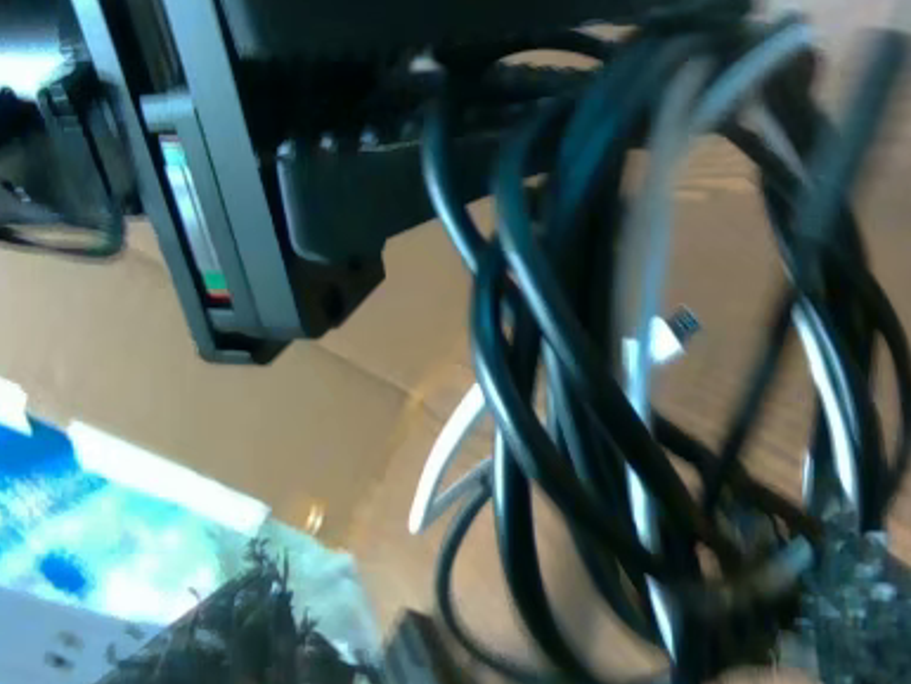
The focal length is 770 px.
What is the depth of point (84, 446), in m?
0.861
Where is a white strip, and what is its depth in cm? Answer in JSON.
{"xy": [114, 457], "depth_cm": 87.2}
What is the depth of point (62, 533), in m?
0.859
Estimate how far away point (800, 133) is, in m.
0.131
